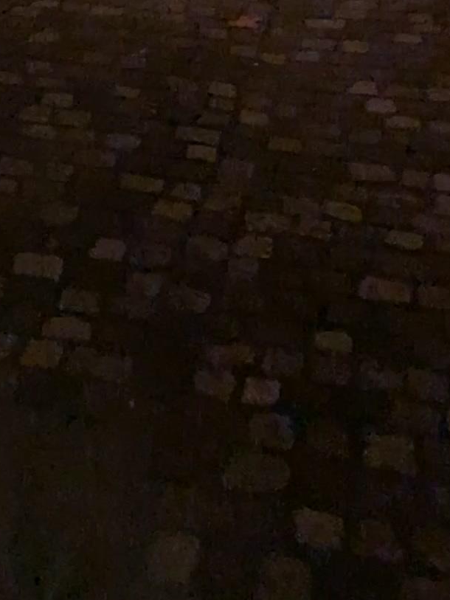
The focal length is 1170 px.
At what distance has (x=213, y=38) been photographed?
3.45m

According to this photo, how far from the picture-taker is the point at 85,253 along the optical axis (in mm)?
2320

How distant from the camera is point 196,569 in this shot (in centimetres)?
166

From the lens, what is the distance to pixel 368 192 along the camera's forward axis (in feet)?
8.70

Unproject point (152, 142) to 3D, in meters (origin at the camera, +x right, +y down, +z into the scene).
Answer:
(-0.17, -0.38, 2.79)

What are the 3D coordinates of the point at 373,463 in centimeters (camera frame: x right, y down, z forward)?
(23, 25, 188)

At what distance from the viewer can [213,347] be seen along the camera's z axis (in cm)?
210

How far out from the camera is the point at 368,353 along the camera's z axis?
213 cm

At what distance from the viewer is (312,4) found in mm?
3771

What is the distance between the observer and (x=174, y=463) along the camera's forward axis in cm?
183

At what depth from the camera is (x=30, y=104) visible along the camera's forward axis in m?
2.92
